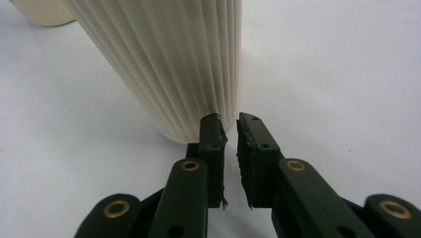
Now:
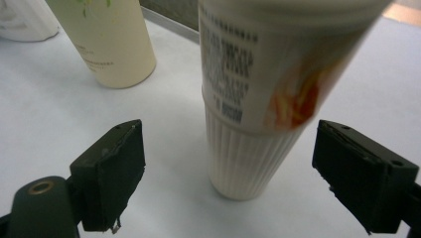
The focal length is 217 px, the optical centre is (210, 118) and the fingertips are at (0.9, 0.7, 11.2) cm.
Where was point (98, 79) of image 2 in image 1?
[28, 17]
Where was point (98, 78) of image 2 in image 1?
[27, 16]
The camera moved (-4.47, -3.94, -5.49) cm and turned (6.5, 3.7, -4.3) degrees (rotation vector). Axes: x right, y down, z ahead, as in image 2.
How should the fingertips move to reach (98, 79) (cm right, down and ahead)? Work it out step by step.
Same point in image 1: (28, 17)
Lens distortion: small
Corrected for the turn = (28, 17) rotated by (-6.5, -3.7, 4.3) degrees = (20, 27)
Disparity in x = 20 − 98 = -78 px
Pixels from centre = 20 − 210 = -190 px
Depth = (focal length × move right − pixels from centre × move ahead) / disparity = (217 × (-4.47) − (-190) × (-5.49)) / (-78) = (-969.99 − 1043.1) / (-78) = -2013.09 / (-78) = 25.8 cm
Right of the camera = (x − centre x) × depth / focal length = (98 − 210) × 25.8 / 217 = -13.3 cm
Down from the camera = (y − centre y) × depth / focal length = (79 − 118) × 25.8 / 217 = -4.6 cm
Offset = (right, down, depth) − fingertips = (-13.3, -4.6, 25.8) − (0.9, 0.7, 11.2) = (-14.2, -5.3, 14.6) cm
Between the fingers? no
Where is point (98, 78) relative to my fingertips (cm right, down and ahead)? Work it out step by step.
Same point in image 1: (27, 16)
Lens distortion: small
Corrected for the turn = (27, 16) rotated by (-6.5, -3.7, 4.3) degrees = (19, 26)
Disparity in x = 19 − 98 = -79 px
Pixels from centre = 19 − 210 = -191 px
Depth = (focal length × move right − pixels from centre × move ahead) / disparity = (217 × (-4.47) − (-191) × (-5.49)) / (-79) = (-969.99 − 1048.59) / (-79) = -2018.58 / (-79) = 25.6 cm
Right of the camera = (x − centre x) × depth / focal length = (98 − 210) × 25.6 / 217 = -13.2 cm
Down from the camera = (y − centre y) × depth / focal length = (78 − 118) × 25.6 / 217 = -4.7 cm
Offset = (right, down, depth) − fingertips = (-13.2, -4.7, 25.6) − (0.9, 0.7, 11.2) = (-14.1, -5.4, 14.4) cm
Between the fingers? no
